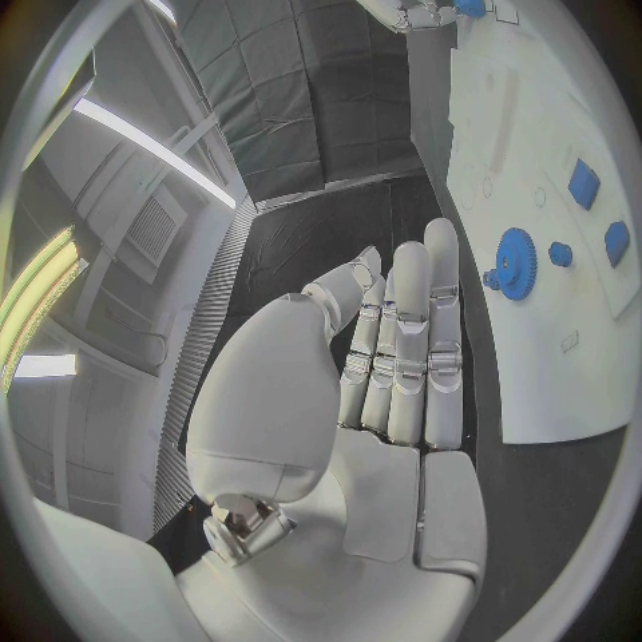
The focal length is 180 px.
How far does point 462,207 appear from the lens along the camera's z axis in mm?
245

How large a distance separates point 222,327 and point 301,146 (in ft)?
3.321

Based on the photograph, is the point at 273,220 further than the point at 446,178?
Yes

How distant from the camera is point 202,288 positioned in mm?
1226

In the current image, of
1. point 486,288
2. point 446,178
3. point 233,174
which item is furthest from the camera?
point 233,174

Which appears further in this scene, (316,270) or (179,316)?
(179,316)

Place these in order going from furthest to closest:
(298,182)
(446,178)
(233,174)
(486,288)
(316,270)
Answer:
(233,174) > (298,182) > (316,270) > (446,178) > (486,288)

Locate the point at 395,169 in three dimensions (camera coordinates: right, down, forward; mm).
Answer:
(462, -810, 991)

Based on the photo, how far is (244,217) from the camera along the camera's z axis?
1442mm

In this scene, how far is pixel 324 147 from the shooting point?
37.09 inches

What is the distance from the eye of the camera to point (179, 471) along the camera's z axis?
2.495 feet

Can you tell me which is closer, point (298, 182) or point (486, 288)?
point (486, 288)

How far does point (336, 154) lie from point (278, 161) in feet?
1.251

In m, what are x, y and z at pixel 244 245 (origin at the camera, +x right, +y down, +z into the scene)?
(-0.604, -0.462, 1.238)

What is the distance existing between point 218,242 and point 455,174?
1695 millimetres

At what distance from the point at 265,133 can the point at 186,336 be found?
120.5 cm

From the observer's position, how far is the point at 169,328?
3.850ft

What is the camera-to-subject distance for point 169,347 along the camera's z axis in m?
1.117

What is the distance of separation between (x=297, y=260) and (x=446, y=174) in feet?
2.628

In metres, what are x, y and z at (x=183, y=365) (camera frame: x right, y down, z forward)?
(-0.938, 0.230, 0.987)

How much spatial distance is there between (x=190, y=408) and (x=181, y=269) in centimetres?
112.2

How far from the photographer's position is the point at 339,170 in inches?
41.81

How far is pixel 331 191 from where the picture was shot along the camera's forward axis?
3.750 feet
